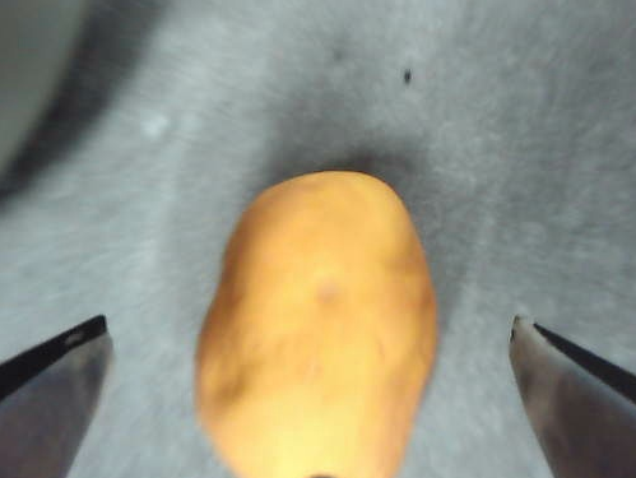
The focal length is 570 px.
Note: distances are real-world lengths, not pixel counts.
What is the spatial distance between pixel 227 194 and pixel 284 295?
7.1 cm

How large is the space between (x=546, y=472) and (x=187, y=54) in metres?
0.182

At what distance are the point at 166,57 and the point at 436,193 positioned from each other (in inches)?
4.10

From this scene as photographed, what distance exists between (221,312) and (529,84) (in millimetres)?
125

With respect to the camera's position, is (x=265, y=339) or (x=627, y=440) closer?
(x=627, y=440)

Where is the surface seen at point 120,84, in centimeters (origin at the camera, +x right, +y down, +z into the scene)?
(-6.9, -5.4, 19.9)

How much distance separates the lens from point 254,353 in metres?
0.134

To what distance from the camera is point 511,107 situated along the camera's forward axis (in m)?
0.189

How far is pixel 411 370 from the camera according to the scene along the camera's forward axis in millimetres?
140

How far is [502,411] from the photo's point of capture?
0.618 ft

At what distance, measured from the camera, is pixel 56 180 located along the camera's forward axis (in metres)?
0.200

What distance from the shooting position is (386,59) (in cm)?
19.3

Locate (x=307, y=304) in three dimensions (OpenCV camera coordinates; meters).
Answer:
(-0.002, 0.015, 0.134)

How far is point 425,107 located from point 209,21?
0.080 meters

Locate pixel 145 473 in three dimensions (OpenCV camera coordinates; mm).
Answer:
(-58, 79, 196)

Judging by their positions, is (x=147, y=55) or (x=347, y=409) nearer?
(x=347, y=409)

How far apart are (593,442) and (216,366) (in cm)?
8.3

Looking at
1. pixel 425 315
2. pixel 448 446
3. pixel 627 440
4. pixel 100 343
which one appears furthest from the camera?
pixel 448 446

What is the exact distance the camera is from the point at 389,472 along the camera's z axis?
13.5 cm

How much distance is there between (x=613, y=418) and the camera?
9.8 centimetres

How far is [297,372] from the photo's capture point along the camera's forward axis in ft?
0.428

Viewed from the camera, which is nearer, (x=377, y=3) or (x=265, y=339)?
(x=265, y=339)

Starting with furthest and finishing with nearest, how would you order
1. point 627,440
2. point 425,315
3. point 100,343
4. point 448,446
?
point 448,446 > point 425,315 > point 100,343 > point 627,440
